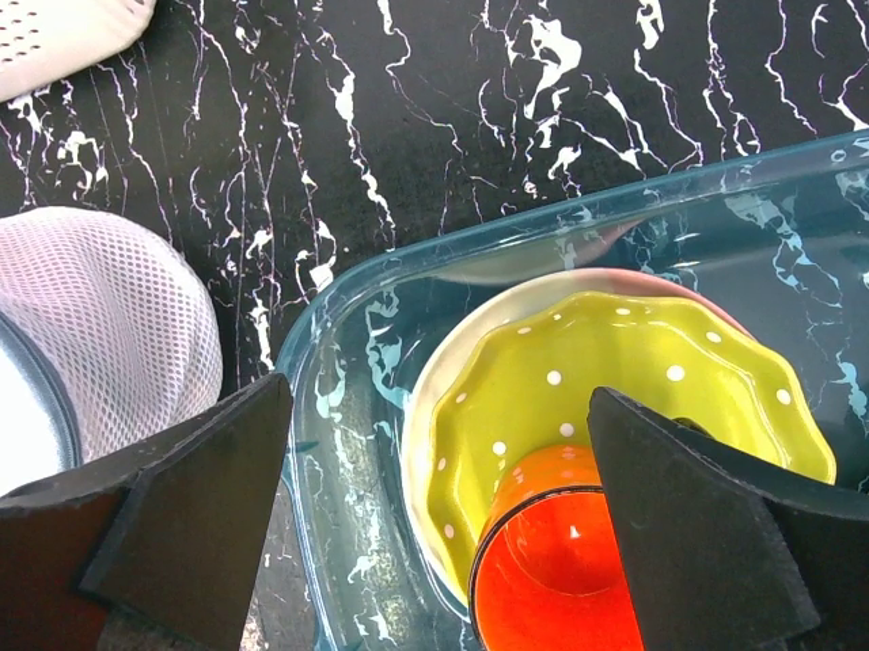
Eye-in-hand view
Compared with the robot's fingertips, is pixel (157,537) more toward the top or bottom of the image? bottom
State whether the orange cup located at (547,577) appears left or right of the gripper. right
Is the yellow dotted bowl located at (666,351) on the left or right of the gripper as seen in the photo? right
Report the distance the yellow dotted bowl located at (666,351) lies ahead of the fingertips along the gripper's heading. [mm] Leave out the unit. 84
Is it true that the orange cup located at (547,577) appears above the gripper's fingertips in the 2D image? no
